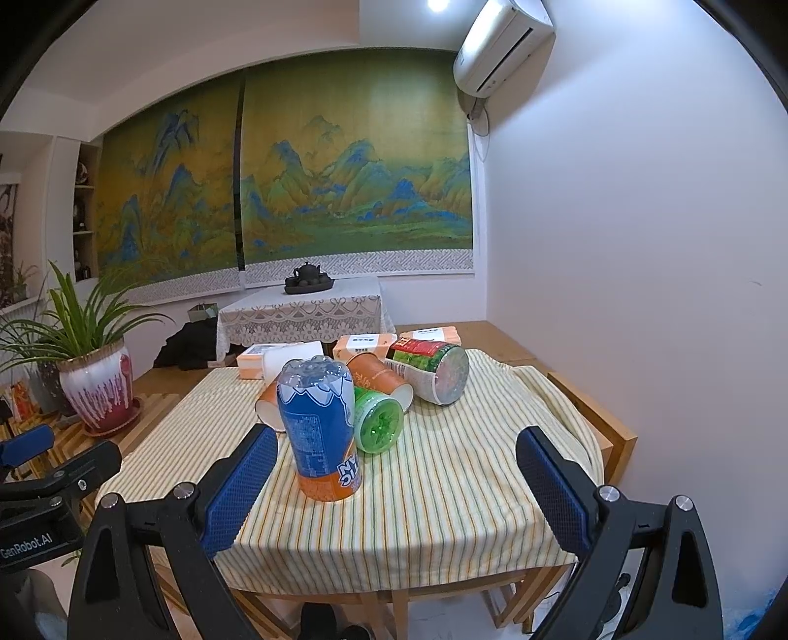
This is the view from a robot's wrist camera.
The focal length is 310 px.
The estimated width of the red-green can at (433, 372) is 8.0 cm.
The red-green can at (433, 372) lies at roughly 38.1 cm from the camera.
